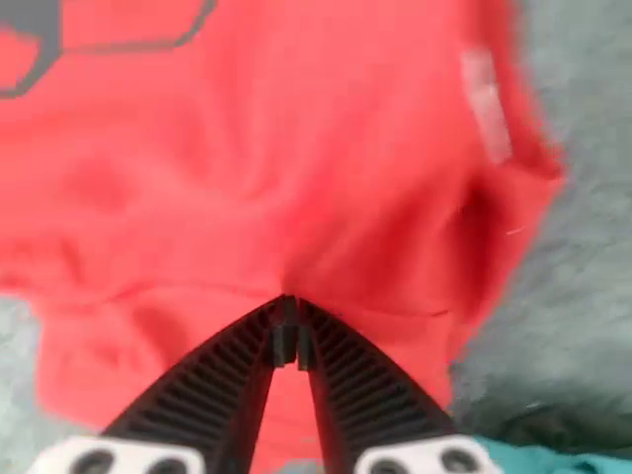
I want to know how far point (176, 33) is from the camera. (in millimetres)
117 millimetres.
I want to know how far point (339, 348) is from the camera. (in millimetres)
109 millimetres.
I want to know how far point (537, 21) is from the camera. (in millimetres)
115 millimetres.
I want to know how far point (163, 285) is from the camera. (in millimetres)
143 millimetres.
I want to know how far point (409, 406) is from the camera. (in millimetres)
88 millimetres.
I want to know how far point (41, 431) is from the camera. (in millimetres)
175 millimetres.
